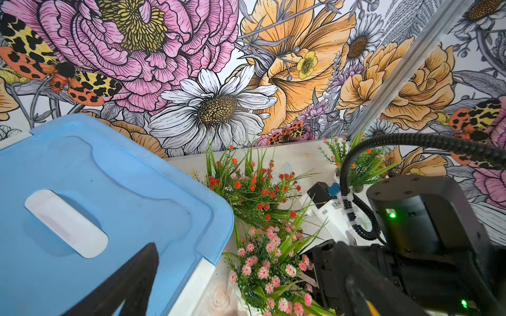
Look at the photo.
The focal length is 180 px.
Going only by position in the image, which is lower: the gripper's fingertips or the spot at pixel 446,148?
The gripper's fingertips
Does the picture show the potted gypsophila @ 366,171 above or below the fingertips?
Above
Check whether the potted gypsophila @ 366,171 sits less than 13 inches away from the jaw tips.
No
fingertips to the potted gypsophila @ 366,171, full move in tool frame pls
Right by 11.3 inches; down by 5.6 inches; forward by 11.7 inches
